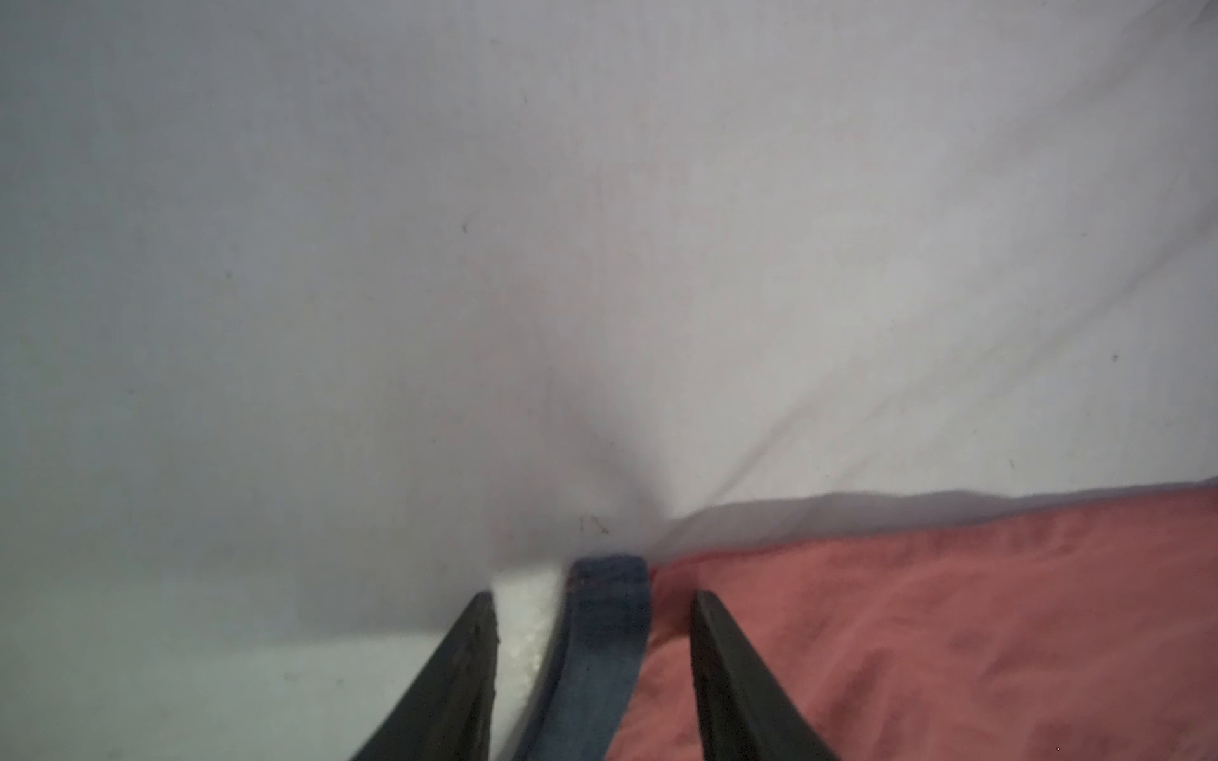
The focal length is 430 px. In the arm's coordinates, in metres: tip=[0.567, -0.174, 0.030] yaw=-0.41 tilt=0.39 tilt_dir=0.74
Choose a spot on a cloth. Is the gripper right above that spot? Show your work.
Cloth: pixel (1025, 635)
Going straight down, the gripper lands at: (594, 612)
Gap right in the picture ≈ 0.129 m
Gap up in the picture ≈ -0.024 m
Picture right, in the arm's axes = (cos(yaw), sin(yaw)) = (cos(-0.41), sin(-0.41)) = (0.917, -0.399)
Picture up, in the arm's axes = (-sin(yaw), cos(yaw)) = (0.399, 0.917)
Move = gap right × picture right + gap up × picture up = 0.129 × (0.917, -0.399) + (-0.024) × (0.399, 0.917) = (0.109, -0.073) m
New position = tip + move = (0.567, -0.174) + (0.109, -0.073) = (0.676, -0.247) m
Distance to move = √(0.109² + (-0.073)²) = 0.131 m
Lined up (within 0.02 m)? 0.131 ≥ 0.02, so no
